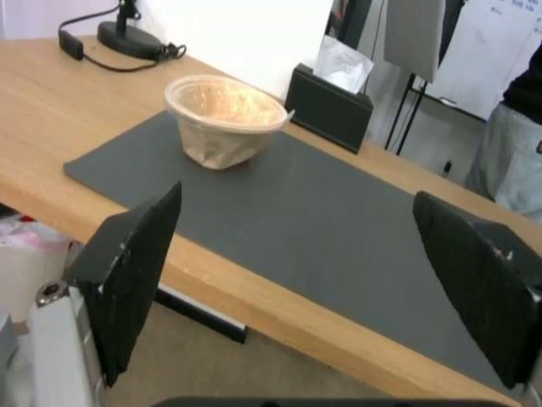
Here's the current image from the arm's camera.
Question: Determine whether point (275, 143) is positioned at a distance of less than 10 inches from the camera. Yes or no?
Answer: No.

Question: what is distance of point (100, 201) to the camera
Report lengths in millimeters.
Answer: It's 311 millimeters away.

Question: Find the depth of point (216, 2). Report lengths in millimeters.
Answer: Its depth is about 829 millimeters.

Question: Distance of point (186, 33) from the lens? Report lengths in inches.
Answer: Looks like 34.1 inches.

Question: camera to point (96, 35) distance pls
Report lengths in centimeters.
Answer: It's 69.6 centimeters away.

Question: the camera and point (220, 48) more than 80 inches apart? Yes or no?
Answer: No.

